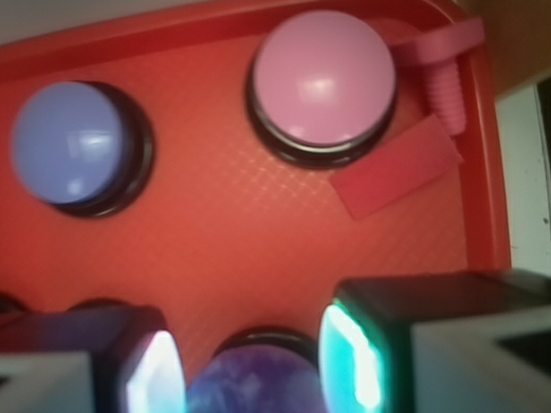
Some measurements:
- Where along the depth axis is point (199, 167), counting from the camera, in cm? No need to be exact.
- 21 centimeters
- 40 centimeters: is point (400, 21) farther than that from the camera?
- no
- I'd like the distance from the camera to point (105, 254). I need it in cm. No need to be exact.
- 21 centimeters
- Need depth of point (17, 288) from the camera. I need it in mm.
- 213 millimeters
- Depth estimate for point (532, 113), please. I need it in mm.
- 206 millimeters
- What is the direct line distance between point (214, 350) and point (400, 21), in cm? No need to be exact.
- 23 centimeters
